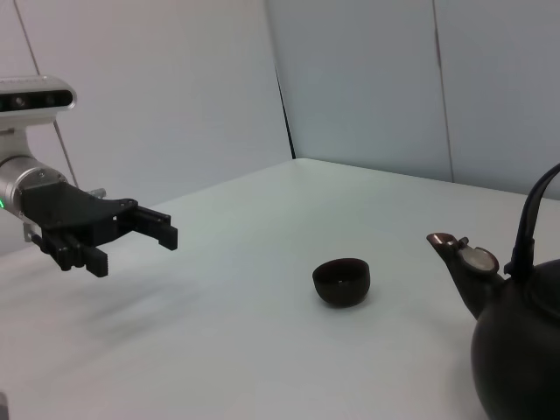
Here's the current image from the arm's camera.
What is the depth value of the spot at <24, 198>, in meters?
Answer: 0.47 meters.
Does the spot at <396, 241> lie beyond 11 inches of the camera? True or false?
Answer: True
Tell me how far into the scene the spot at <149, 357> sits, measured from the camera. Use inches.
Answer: Estimated at 18 inches.
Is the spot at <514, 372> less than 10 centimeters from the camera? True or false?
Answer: False
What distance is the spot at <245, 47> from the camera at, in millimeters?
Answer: Close to 952 millimeters.
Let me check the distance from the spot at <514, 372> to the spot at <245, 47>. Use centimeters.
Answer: approx 81 centimeters
